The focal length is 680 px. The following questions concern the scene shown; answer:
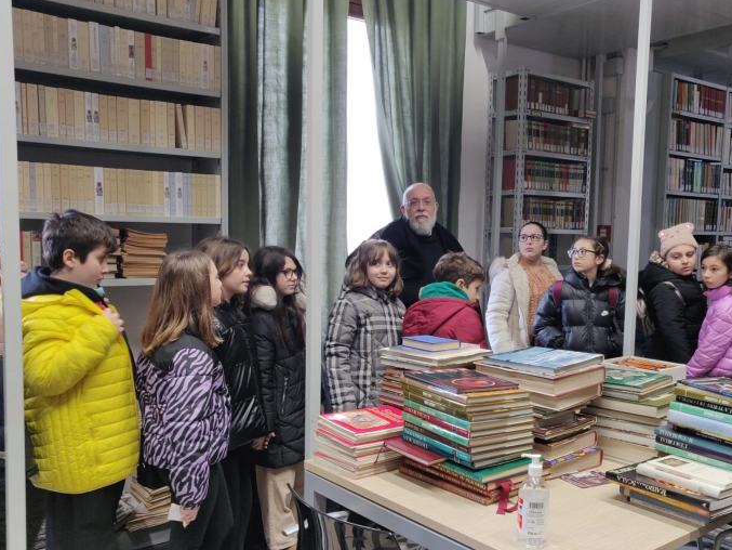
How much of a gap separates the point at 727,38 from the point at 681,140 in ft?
2.59

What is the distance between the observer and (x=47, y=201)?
3.06m

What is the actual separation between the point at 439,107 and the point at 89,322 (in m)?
3.31

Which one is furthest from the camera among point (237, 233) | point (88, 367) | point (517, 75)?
point (517, 75)

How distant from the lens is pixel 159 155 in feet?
11.7

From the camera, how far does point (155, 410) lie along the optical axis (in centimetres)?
216

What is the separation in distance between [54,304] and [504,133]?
365 cm

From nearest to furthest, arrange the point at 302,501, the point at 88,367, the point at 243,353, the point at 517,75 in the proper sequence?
the point at 302,501
the point at 88,367
the point at 243,353
the point at 517,75

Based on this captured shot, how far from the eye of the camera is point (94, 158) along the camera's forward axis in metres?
3.45

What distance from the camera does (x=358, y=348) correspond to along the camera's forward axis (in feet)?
8.93

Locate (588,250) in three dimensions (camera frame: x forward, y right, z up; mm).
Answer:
(3233, 1076, 118)

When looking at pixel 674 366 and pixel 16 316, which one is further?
pixel 674 366

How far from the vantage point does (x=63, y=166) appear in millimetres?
3094

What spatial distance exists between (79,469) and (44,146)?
1931 mm

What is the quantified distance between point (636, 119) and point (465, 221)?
2128mm

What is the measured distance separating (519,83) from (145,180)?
9.08 feet

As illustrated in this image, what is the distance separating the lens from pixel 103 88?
336 cm

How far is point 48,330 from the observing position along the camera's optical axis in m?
1.96

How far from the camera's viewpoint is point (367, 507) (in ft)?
5.62

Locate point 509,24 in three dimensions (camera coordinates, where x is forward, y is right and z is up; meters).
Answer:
(4.79, 1.02, 1.76)

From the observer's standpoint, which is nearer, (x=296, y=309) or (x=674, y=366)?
(x=674, y=366)

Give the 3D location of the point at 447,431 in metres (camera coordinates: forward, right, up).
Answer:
(1.65, 0.20, -0.38)

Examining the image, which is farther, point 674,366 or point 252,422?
point 252,422
